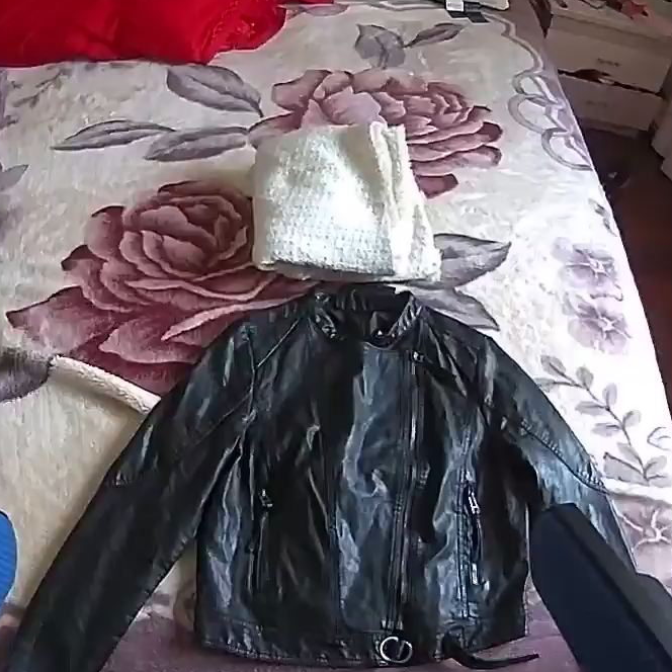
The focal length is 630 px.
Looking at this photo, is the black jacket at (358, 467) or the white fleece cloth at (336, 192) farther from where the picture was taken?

The white fleece cloth is farther.

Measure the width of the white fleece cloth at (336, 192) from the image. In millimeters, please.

Approximately 235 mm.

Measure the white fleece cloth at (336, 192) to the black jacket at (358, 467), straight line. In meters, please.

It's about 0.368 m.

